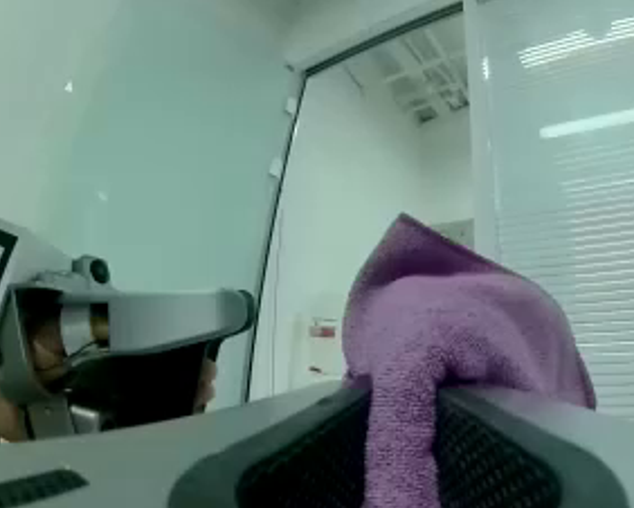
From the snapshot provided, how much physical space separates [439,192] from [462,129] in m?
0.675

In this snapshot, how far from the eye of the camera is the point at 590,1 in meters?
0.701

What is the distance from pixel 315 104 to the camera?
2147mm

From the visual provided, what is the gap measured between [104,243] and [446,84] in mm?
2839

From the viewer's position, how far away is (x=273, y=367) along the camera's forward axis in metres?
1.755

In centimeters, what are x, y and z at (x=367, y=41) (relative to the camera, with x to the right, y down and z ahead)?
(20.1, -99.7, 140.4)

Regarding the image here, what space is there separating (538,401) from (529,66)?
1141 millimetres

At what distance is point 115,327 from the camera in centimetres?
17.8

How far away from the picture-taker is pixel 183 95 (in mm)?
1227

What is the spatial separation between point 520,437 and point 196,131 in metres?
1.394

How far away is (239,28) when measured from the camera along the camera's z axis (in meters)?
1.416

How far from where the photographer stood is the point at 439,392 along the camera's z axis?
0.095 meters

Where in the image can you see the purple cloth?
(450,306)

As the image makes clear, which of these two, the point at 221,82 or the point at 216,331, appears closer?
the point at 216,331

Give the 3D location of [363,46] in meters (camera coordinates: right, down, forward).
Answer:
(0.183, -0.989, 1.433)

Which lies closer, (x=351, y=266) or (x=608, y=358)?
(x=608, y=358)

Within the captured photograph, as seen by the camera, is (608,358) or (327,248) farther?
(327,248)

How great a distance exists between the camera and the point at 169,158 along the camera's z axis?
1.188m
